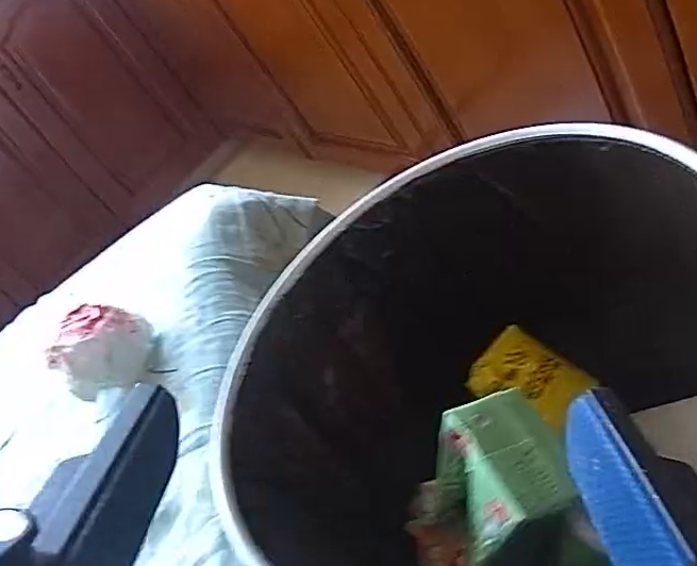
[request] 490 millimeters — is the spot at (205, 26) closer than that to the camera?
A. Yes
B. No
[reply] B. No
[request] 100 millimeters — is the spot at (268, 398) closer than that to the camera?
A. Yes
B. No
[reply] B. No
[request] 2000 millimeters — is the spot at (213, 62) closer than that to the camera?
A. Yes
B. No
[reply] A. Yes
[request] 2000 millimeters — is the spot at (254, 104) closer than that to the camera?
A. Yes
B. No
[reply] A. Yes
